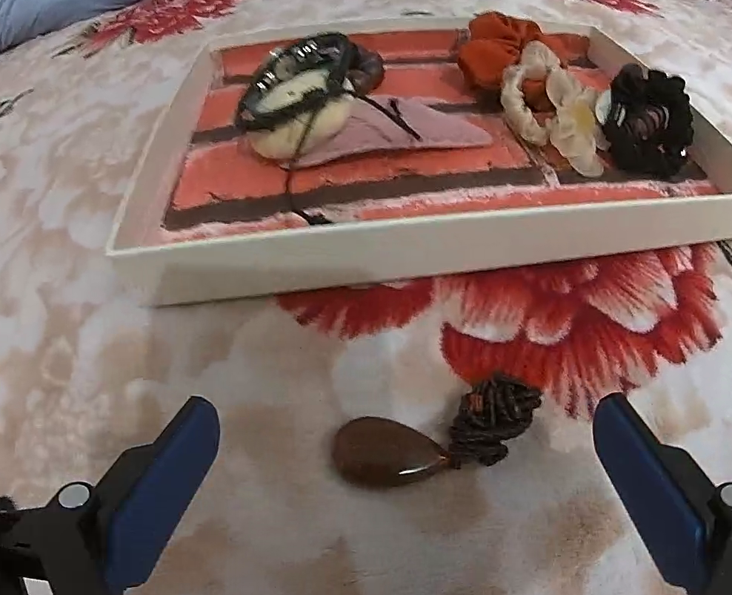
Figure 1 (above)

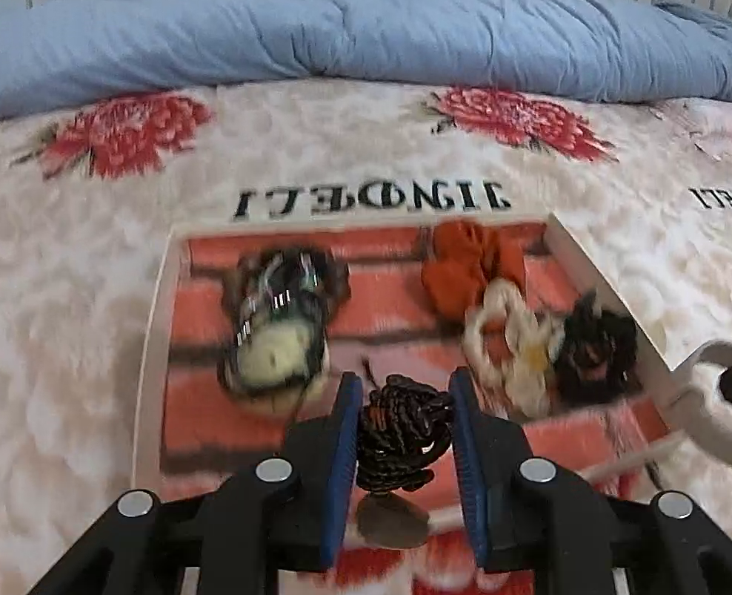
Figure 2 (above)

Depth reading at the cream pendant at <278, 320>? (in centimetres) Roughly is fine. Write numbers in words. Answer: twenty-five centimetres
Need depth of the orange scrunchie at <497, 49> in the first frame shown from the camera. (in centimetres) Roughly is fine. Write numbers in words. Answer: twenty-six centimetres
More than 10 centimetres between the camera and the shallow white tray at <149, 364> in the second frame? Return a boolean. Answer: true
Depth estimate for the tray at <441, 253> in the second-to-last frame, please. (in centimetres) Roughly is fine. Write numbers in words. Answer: eighteen centimetres
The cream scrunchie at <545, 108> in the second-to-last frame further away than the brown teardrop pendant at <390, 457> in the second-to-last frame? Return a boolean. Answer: true
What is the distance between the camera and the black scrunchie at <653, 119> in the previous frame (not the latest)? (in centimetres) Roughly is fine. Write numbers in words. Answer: twenty-one centimetres
